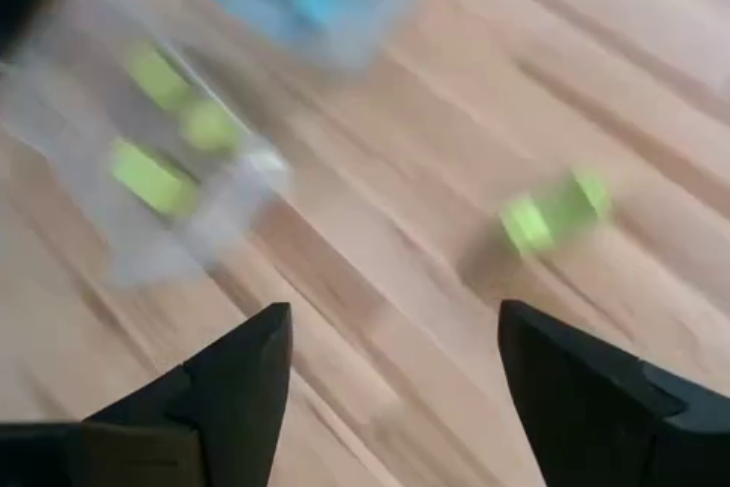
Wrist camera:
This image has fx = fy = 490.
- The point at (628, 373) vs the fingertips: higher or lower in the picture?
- Lower
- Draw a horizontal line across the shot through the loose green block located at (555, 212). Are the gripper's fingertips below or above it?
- Below
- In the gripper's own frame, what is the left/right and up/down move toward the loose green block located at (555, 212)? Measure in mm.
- Right: 117 millimeters, down: 39 millimeters
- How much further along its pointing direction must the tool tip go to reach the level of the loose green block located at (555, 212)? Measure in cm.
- 20.3 centimeters
